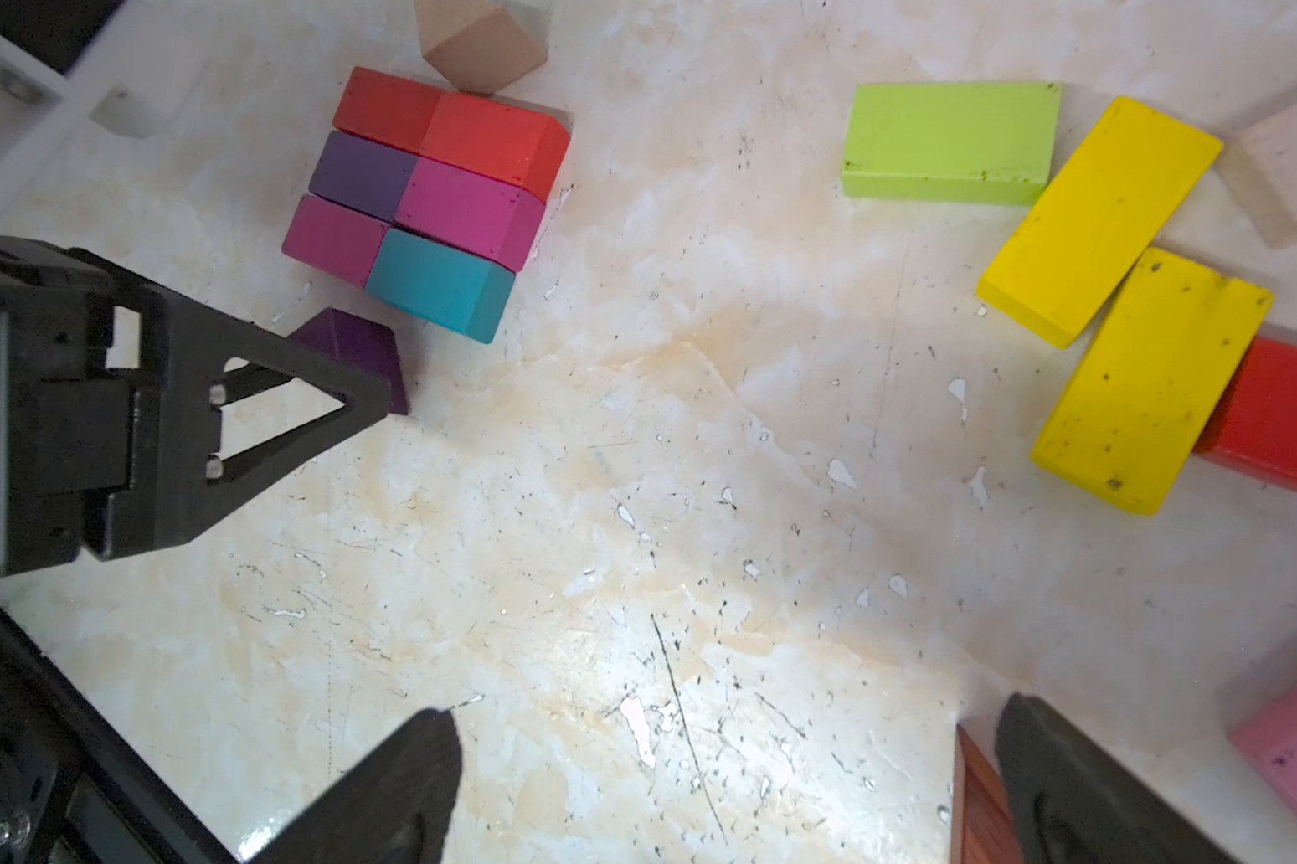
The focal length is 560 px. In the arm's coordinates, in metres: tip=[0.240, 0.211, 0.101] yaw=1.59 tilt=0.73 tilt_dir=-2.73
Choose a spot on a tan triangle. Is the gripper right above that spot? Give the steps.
Tan triangle: pixel (446, 8)
Going straight down, the gripper lands at: (819, 645)
Error right in the image ~ -0.142 m
Error up in the image ~ 0.227 m
Image right, in the arm's axes = (cos(yaw), sin(yaw)) = (cos(1.59), sin(1.59)) = (-0.019, 1.000)
Image up, in the arm's axes = (-sin(yaw), cos(yaw)) = (-1.000, -0.019)
Move = error right * image right + error up * image up = -0.142 * (-0.019, 1.000) + 0.227 * (-1.000, -0.019) = (-0.224, -0.146) m
Goal = tip + move = (0.240, 0.211) + (-0.224, -0.146) = (0.016, 0.065) m
Length of the move = sqrt((-0.224)**2 + (-0.146)**2) = 0.267 m
Lined up (within 0.02 m)? 0.267 >= 0.02, so no
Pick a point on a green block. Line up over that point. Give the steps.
Green block: pixel (938, 141)
Going straight down, the gripper lands at: (819, 645)
Error right in the image ~ 0.043 m
Error up in the image ~ 0.142 m
Image right, in the arm's axes = (cos(yaw), sin(yaw)) = (cos(1.59), sin(1.59)) = (-0.019, 1.000)
Image up, in the arm's axes = (-sin(yaw), cos(yaw)) = (-1.000, -0.019)
Move = error right * image right + error up * image up = 0.043 * (-0.019, 1.000) + 0.142 * (-1.000, -0.019) = (-0.143, 0.040) m
Goal = tip + move = (0.240, 0.211) + (-0.143, 0.040) = (0.097, 0.251) m
Length of the move = sqrt((-0.143)**2 + 0.040**2) = 0.148 m
Already lined up (within 0.02 m)? 0.148 >= 0.02, so no
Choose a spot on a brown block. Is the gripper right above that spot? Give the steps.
Brown block: pixel (480, 47)
Going straight down, the gripper lands at: (819, 645)
Error right in the image ~ -0.131 m
Error up in the image ~ 0.215 m
Image right, in the arm's axes = (cos(yaw), sin(yaw)) = (cos(1.59), sin(1.59)) = (-0.019, 1.000)
Image up, in the arm's axes = (-sin(yaw), cos(yaw)) = (-1.000, -0.019)
Move = error right * image right + error up * image up = -0.131 * (-0.019, 1.000) + 0.215 * (-1.000, -0.019) = (-0.213, -0.135) m
Goal = tip + move = (0.240, 0.211) + (-0.213, -0.135) = (0.027, 0.076) m
Length of the move = sqrt((-0.213)**2 + (-0.135)**2) = 0.252 m
Lined up (within 0.02 m)? 0.252 >= 0.02, so no
